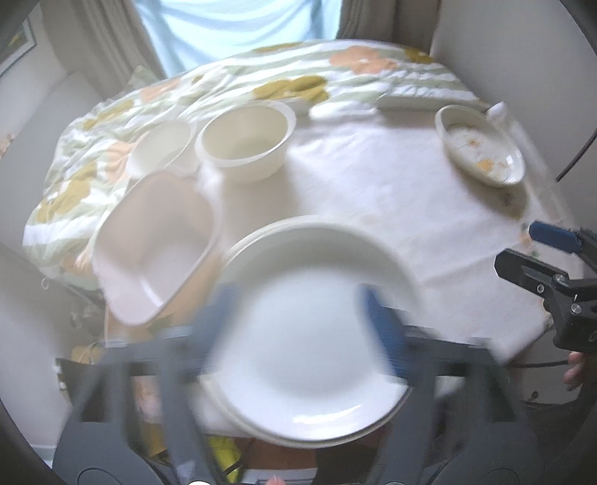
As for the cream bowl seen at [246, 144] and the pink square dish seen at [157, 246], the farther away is the cream bowl.
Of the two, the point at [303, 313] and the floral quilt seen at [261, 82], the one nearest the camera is the point at [303, 313].
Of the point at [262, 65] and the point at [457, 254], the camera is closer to the point at [457, 254].
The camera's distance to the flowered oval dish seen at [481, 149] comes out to 30.6 centimetres.
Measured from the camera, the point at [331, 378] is 18.5 centimetres away.
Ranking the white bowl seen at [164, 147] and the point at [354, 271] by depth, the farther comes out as the white bowl seen at [164, 147].
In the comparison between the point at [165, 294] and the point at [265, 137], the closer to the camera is the point at [165, 294].
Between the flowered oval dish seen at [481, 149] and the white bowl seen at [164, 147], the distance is 56.5 centimetres.
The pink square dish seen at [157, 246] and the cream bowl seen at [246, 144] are 18.8 centimetres apart.
